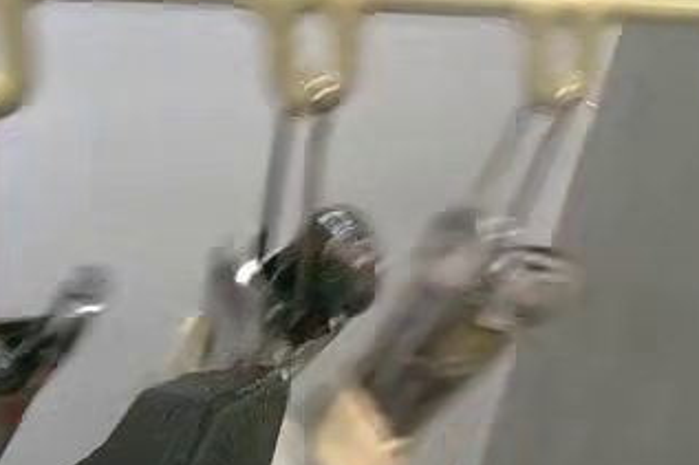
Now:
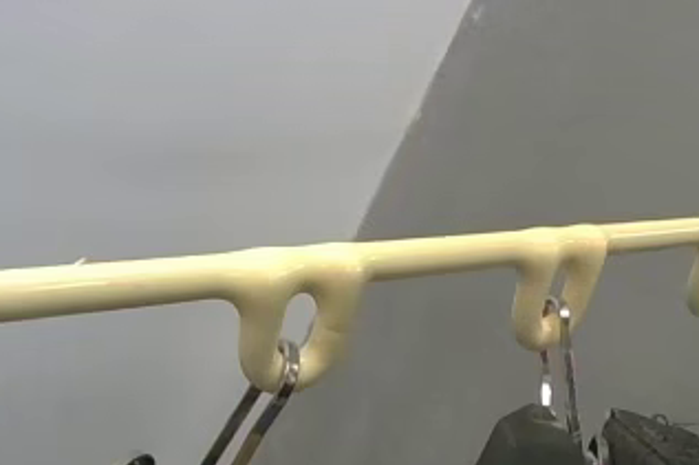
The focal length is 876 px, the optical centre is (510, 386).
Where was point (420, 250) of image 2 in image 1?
moved
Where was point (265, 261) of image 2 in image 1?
moved
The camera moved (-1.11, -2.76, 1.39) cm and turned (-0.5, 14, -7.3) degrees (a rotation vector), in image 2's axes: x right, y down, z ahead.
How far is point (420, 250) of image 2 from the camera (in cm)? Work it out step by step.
In image 1: it moved, so can't triangulate
Depth by eye: about 12.1 cm
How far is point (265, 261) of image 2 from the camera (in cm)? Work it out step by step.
In image 1: it moved, so can't triangulate
Depth by eye: about 10.7 cm
